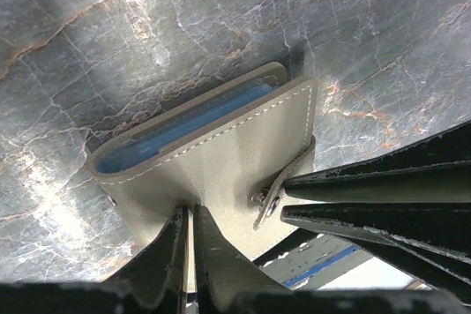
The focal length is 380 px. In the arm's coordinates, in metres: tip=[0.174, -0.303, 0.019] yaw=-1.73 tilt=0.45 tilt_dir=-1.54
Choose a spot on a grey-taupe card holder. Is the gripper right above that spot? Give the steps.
Grey-taupe card holder: at (206, 153)
Going straight down, the gripper lands at: (175, 188)
Gap right in the picture ≈ 0.005 m
Gap up in the picture ≈ 0.032 m
Picture right, in the arm's axes = (cos(yaw), sin(yaw)) = (cos(-1.73), sin(-1.73)) = (-0.159, -0.987)
Picture up, in the arm's axes = (-sin(yaw), cos(yaw)) = (0.987, -0.159)
Move = gap right × picture right + gap up × picture up = 0.005 × (-0.159, -0.987) + 0.032 × (0.987, -0.159) = (0.031, -0.010) m
Goal = tip + move = (0.174, -0.303) + (0.031, -0.010) = (0.205, -0.313) m
Length of the move = √(0.031² + (-0.010)²) = 0.033 m
Lined up (within 0.02 m)? 0.033 ≥ 0.02, so no
